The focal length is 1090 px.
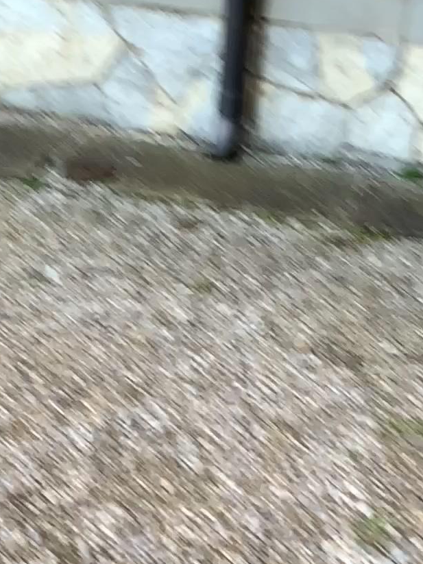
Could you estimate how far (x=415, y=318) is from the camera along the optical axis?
10.7 feet

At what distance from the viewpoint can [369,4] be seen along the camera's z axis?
422 centimetres

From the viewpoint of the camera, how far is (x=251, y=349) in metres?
3.04

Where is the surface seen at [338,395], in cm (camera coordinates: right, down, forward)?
(33, 30, 284)

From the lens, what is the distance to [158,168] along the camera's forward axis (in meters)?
4.38

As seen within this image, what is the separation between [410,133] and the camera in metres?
4.40

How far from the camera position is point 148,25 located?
447 centimetres

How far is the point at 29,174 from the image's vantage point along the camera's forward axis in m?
4.27

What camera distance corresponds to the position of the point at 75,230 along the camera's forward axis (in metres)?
3.76

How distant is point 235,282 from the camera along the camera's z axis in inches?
136
